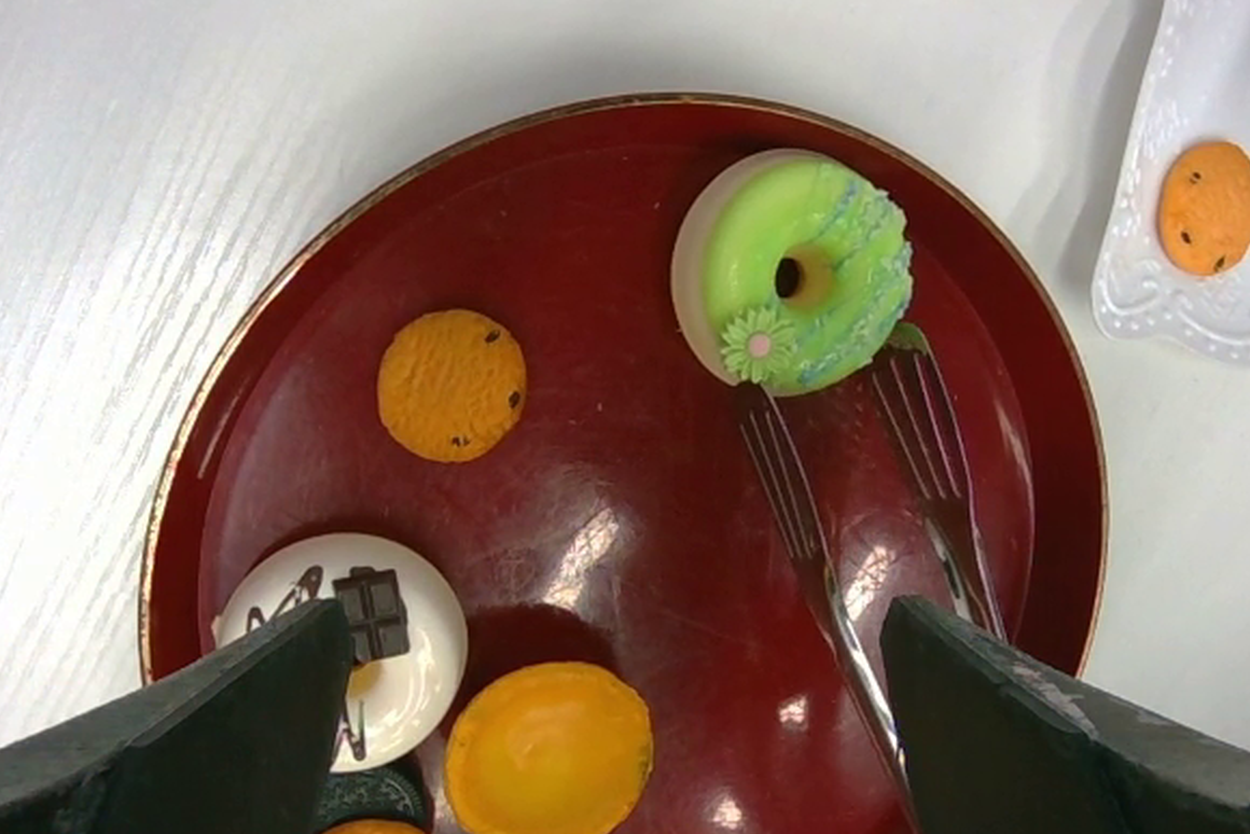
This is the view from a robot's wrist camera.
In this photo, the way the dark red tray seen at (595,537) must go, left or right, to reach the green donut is right.
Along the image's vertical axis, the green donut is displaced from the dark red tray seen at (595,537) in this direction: up.
